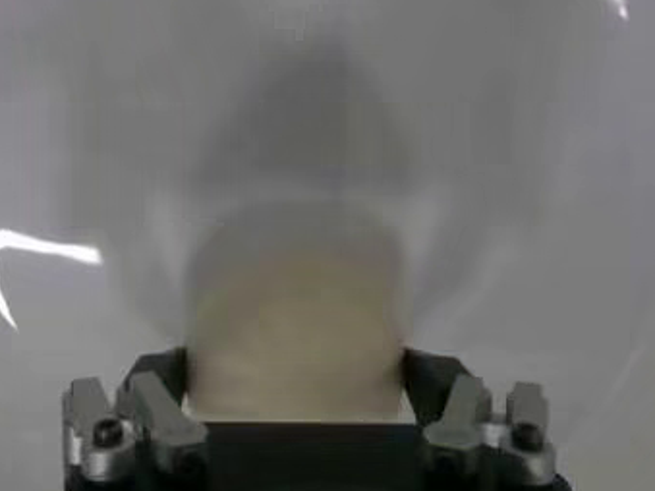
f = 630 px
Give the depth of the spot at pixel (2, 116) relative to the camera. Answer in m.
About 0.206m

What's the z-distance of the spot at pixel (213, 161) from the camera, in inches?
About 8.9in

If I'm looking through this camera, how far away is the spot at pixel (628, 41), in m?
About 0.245m

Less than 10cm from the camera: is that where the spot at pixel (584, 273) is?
No

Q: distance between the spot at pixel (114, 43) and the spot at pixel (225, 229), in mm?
About 76mm

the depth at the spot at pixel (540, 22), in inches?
About 9.4in

